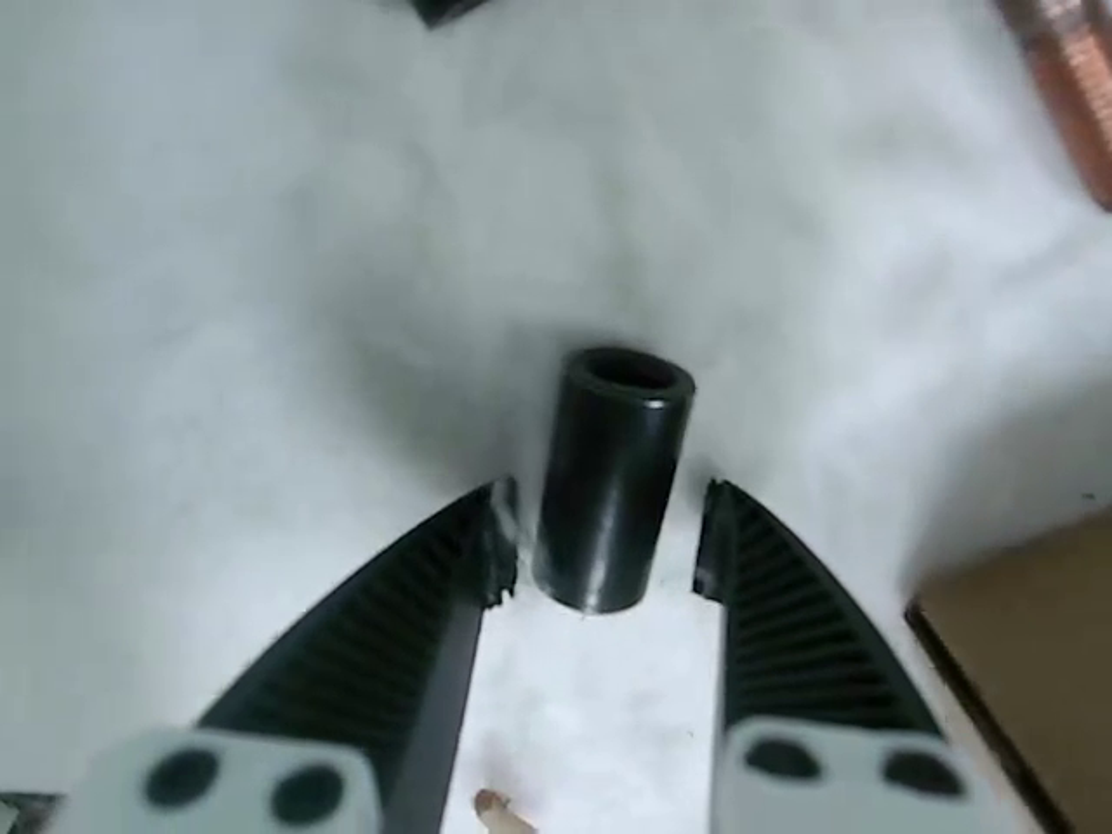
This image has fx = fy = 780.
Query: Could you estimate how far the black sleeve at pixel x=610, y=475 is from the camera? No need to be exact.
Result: 5 inches
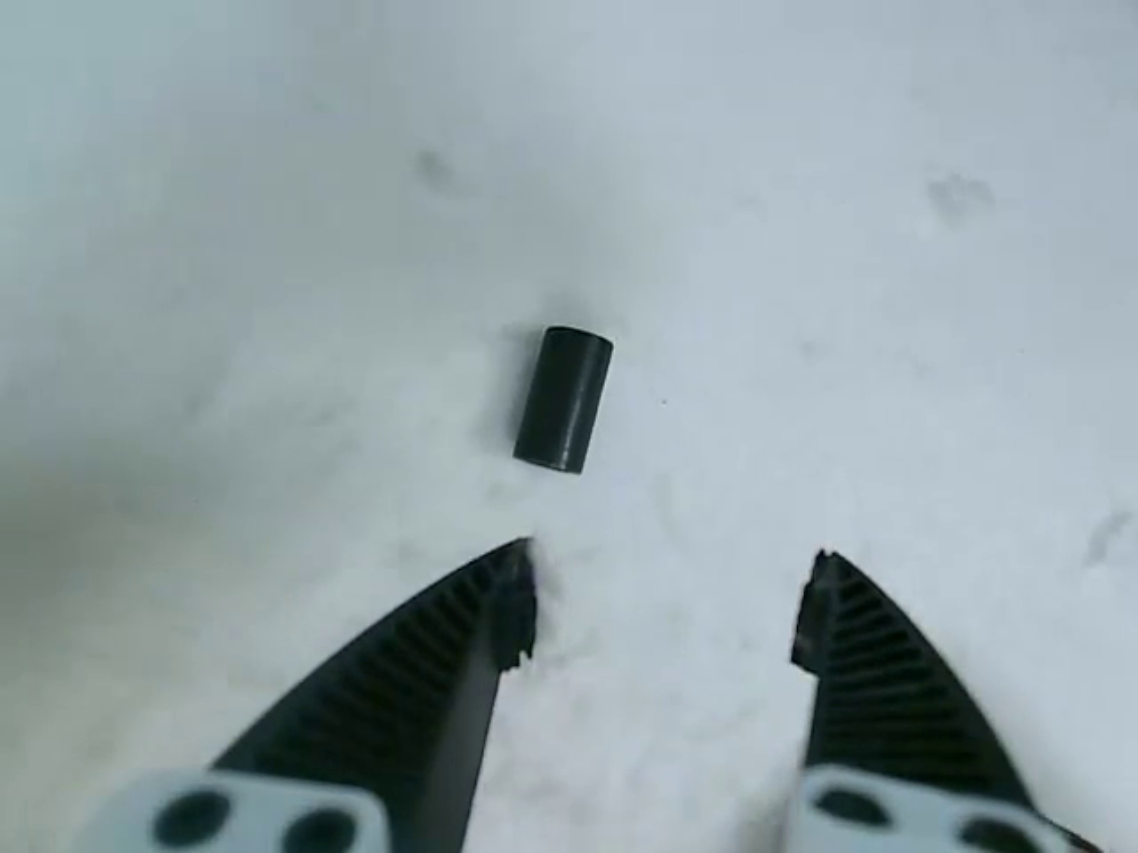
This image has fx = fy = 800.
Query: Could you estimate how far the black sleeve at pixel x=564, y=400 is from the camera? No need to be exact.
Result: 7 inches
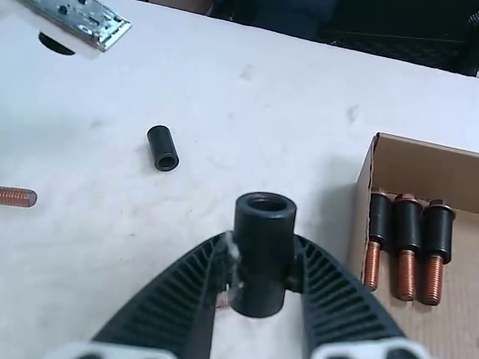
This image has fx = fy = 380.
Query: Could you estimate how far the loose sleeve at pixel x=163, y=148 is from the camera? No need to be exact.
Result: 11 inches
